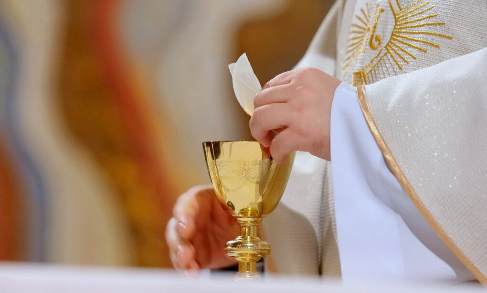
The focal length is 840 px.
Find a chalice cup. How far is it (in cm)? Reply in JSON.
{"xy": [247, 194], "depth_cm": 97.6}
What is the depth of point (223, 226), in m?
1.137
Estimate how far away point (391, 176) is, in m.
0.937
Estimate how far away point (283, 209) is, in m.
1.205
